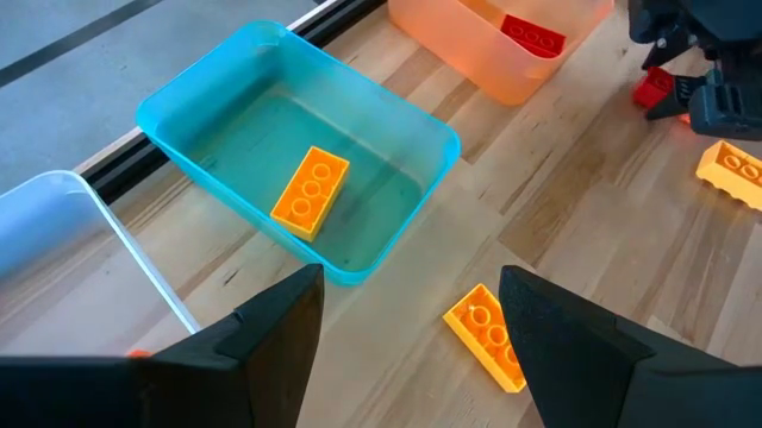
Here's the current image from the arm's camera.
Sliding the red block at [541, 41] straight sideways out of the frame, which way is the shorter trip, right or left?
right
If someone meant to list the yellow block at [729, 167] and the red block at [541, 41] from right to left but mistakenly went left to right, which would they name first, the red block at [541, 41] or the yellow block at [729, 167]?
the red block
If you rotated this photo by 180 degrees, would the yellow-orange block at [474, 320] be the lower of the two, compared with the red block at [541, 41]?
no
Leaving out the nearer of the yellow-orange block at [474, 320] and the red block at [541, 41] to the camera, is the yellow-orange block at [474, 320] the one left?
no
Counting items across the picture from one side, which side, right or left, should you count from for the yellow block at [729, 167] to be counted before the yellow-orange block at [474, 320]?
right
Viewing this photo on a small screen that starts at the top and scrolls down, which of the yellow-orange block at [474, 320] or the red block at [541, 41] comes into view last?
the yellow-orange block
